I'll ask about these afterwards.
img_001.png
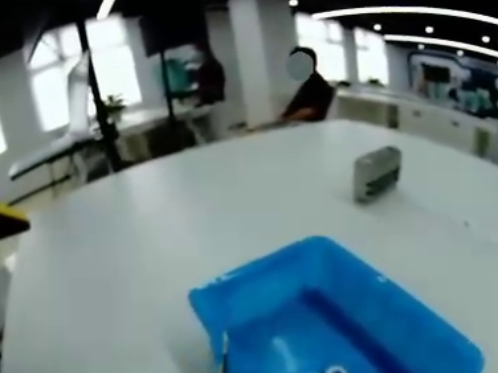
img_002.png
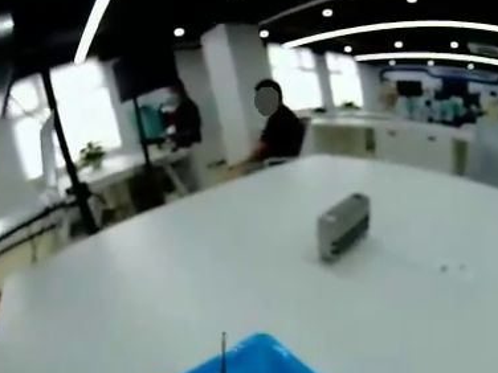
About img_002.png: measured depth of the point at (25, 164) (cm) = 294.0
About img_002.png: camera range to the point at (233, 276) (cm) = 38.1
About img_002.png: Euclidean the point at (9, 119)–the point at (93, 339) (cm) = 409.1
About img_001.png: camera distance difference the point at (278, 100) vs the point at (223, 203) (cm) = 336.5
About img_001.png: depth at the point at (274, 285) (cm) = 21.3
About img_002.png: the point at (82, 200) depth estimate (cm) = 78.5
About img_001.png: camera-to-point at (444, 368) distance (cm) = 11.9
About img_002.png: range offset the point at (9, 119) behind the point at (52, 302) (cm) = 237.6
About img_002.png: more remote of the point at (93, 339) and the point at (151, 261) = point at (151, 261)
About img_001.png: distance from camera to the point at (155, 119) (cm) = 198.2
